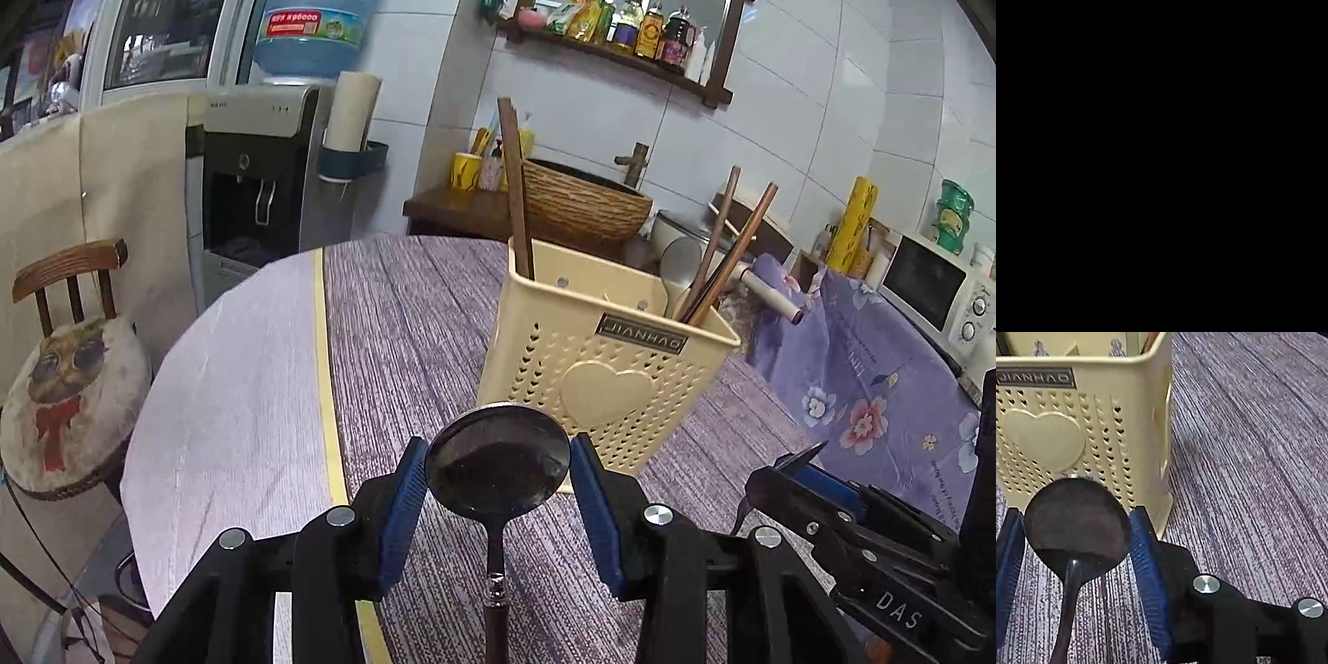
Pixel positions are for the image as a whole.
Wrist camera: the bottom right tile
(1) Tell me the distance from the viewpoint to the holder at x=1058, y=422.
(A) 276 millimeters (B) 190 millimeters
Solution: (B) 190 millimeters
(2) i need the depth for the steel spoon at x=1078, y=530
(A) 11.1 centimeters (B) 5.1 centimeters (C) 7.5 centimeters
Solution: (A) 11.1 centimeters
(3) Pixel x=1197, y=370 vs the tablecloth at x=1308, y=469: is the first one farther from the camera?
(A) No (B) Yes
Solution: (B) Yes
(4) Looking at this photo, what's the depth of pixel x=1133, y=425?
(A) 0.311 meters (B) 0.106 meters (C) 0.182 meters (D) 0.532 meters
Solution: (C) 0.182 meters
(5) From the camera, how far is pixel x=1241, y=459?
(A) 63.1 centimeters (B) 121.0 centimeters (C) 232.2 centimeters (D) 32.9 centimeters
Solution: (D) 32.9 centimeters
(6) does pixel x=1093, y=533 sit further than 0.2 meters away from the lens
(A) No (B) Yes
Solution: (A) No
